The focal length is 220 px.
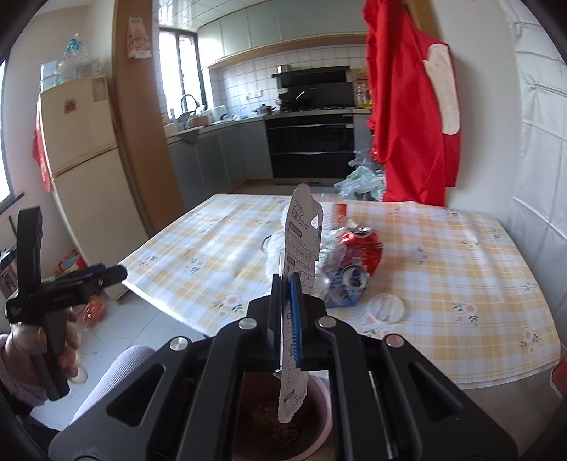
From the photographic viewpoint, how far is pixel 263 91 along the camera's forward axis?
7.873 feet

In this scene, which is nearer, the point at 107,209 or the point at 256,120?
the point at 107,209

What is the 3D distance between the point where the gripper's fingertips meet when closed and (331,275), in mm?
243

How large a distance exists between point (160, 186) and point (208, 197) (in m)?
0.631

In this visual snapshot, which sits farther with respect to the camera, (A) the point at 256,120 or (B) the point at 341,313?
(A) the point at 256,120

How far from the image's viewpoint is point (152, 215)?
1.240 metres

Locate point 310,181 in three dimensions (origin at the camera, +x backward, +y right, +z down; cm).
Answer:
(-226.5, 27.7, -48.0)

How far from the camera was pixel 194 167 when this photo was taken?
167.3 cm

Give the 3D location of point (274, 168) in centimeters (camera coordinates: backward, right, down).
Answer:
(-233.0, -10.8, -64.3)

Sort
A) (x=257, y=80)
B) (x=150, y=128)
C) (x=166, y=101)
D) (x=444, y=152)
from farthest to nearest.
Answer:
1. (x=257, y=80)
2. (x=166, y=101)
3. (x=150, y=128)
4. (x=444, y=152)

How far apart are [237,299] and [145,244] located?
1.513ft

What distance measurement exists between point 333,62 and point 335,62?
0.071 feet

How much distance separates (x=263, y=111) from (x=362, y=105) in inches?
46.44

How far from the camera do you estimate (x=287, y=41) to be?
5.606 feet

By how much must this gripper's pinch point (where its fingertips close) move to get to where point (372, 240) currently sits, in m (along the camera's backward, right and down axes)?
(-0.257, 0.165, -0.011)

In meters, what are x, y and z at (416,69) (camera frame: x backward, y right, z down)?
(-0.422, 0.389, -0.462)

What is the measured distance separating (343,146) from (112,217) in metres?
1.980

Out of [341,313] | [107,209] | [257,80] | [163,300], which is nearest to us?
[341,313]

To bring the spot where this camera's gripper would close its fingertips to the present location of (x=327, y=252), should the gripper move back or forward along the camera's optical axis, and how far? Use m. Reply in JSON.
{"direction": "forward", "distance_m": 0.242}

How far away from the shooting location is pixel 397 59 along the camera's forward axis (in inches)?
17.46

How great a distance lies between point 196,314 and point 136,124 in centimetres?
124.1

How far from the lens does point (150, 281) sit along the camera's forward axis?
48.0cm

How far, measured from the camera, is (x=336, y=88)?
2014 mm

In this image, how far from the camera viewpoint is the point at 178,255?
0.571 meters

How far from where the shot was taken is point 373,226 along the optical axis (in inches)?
22.75

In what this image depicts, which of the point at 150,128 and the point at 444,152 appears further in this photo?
the point at 150,128

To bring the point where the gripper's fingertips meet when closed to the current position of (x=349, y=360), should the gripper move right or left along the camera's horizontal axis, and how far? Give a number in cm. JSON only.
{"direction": "right", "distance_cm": 2.0}
